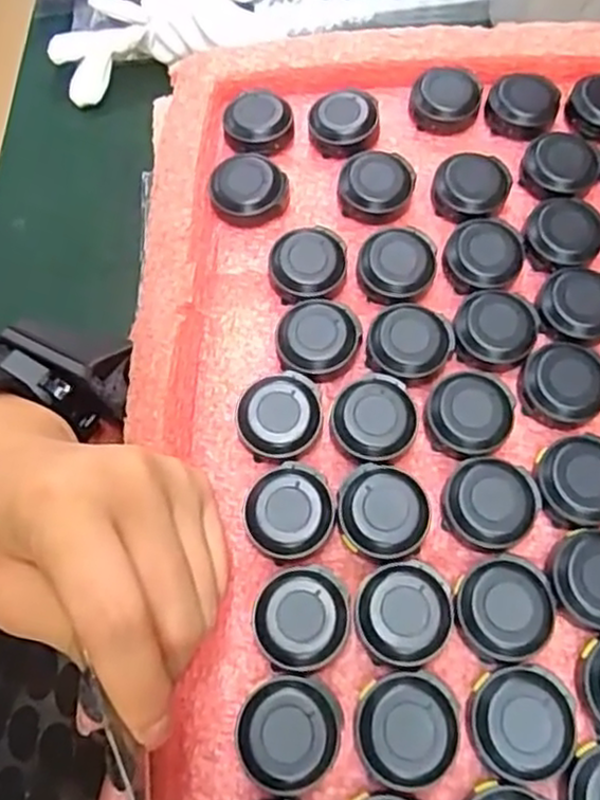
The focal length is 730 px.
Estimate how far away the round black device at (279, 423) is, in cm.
25.1
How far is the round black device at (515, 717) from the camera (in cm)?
20.9
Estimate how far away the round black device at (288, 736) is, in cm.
20.9
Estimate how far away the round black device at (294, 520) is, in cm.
23.8
